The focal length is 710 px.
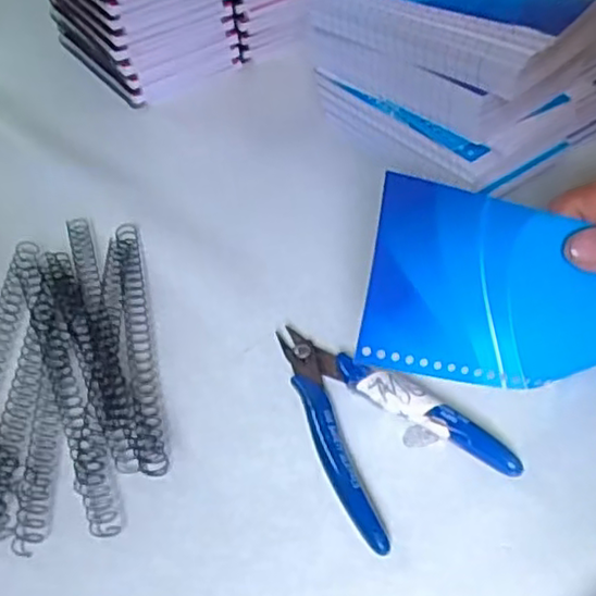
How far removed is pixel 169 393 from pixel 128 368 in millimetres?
26

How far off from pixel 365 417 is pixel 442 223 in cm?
9.3

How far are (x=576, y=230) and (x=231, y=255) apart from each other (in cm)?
18.2

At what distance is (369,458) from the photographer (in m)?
0.306

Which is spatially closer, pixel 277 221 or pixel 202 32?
pixel 277 221

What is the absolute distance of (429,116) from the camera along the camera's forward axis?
37.9cm

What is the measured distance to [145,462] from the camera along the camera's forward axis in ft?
1.005

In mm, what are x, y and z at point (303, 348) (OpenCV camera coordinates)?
(3, 24, 341)

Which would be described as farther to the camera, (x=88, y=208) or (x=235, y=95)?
(x=235, y=95)

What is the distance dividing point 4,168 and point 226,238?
17.0 cm

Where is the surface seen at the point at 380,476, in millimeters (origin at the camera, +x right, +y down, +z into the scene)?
(35, 76, 300)

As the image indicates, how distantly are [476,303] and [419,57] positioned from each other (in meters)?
0.137

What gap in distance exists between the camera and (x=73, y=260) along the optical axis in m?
0.388

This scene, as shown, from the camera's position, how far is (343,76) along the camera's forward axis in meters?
0.418

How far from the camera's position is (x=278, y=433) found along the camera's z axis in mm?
320

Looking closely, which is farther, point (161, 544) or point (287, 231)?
point (287, 231)

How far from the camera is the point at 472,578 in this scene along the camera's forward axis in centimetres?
26.4

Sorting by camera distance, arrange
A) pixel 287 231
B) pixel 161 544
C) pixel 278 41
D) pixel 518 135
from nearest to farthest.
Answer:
pixel 161 544 < pixel 518 135 < pixel 287 231 < pixel 278 41

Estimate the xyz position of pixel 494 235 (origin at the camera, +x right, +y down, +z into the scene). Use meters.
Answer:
(0.083, -0.026, 0.304)

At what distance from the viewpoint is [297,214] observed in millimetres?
435

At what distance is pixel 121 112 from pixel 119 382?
249 millimetres

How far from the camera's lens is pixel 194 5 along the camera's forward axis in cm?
49.1

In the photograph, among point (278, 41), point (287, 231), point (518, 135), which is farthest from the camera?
point (278, 41)
